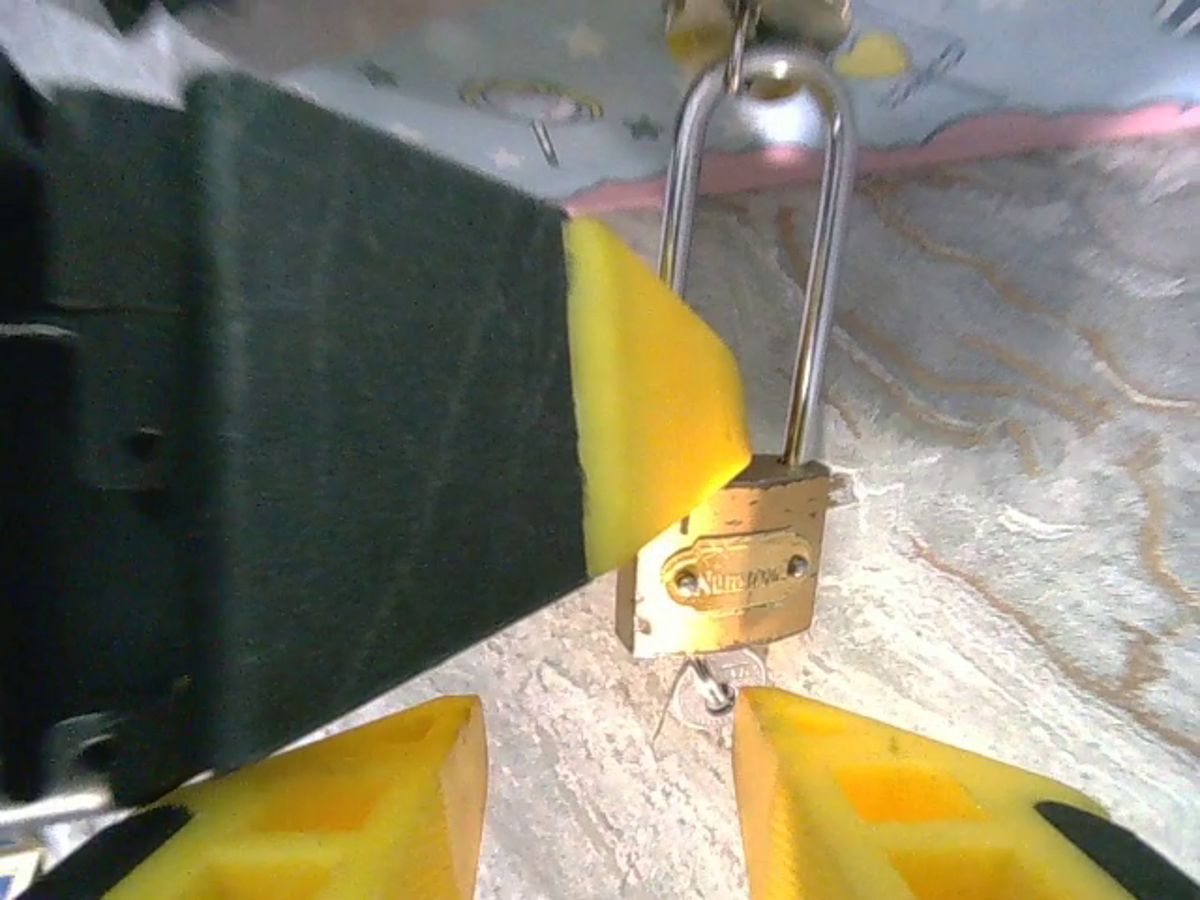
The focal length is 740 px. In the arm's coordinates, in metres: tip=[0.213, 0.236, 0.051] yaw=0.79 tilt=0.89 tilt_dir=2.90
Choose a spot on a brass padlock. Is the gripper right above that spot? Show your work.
Brass padlock: at (732, 572)
Where the gripper would land: (611, 727)
Offset right in the image ≈ 0.015 m
Offset up in the image ≈ 0.019 m
Image right, in the arm's axes = (cos(yaw), sin(yaw)) = (cos(0.79), sin(0.79)) = (0.704, 0.710)
Image up, in the arm's axes = (-sin(yaw), cos(yaw)) = (-0.710, 0.704)
Move = offset right · image right + offset up · image up = 0.015 · (0.704, 0.710) + 0.019 · (-0.710, 0.704) = (-0.003, 0.024) m
New position = tip + move = (0.213, 0.236) + (-0.003, 0.024) = (0.210, 0.260) m
Length of the move = √((-0.003)² + 0.024²) = 0.024 m
Lined up (within 0.02 m)? 0.024 ≥ 0.02, so no
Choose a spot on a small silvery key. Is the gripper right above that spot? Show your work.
Small silvery key: at (709, 687)
Where the gripper would land: (611, 727)
Offset right in the image ≈ -0.001 m
Offset up in the image ≈ 0.004 m
Image right, in the arm's axes = (cos(yaw), sin(yaw)) = (cos(0.79), sin(0.79)) = (0.704, 0.710)
Image up, in the arm's axes = (-sin(yaw), cos(yaw)) = (-0.710, 0.704)
Move = offset right · image right + offset up · image up = -0.001 · (0.704, 0.710) + 0.004 · (-0.710, 0.704) = (-0.004, 0.002) m
New position = tip + move = (0.213, 0.236) + (-0.004, 0.002) = (0.209, 0.238) m
Length of the move = √((-0.004)² + 0.002²) = 0.004 m
Lined up (within 0.02 m)? 0.004 < 0.02, so yes
